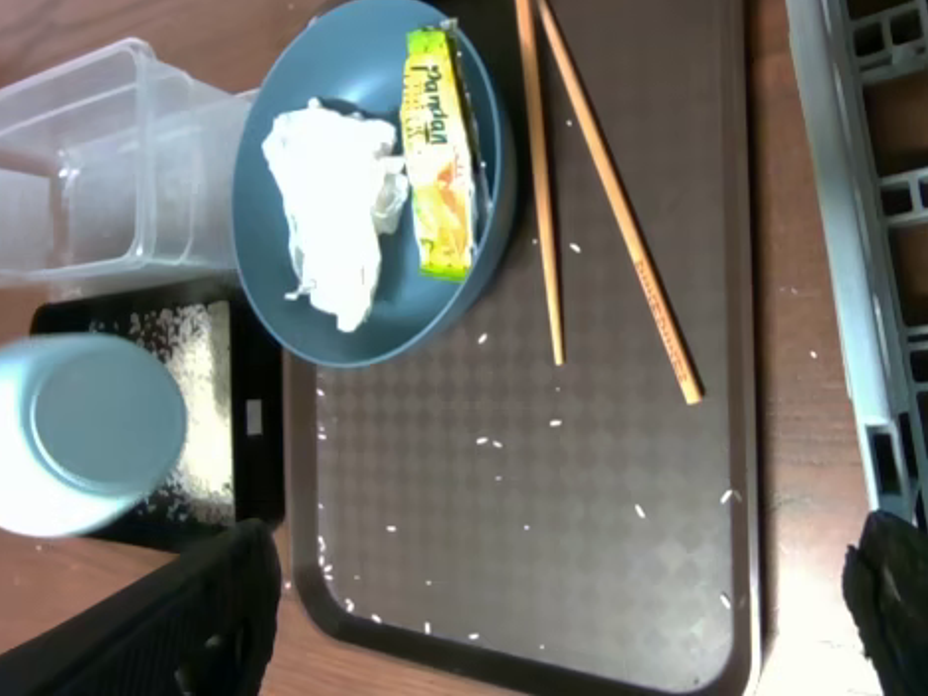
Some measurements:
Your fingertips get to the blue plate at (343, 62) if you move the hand 128 millimeters left, 62 millimeters up and 343 millimeters forward.
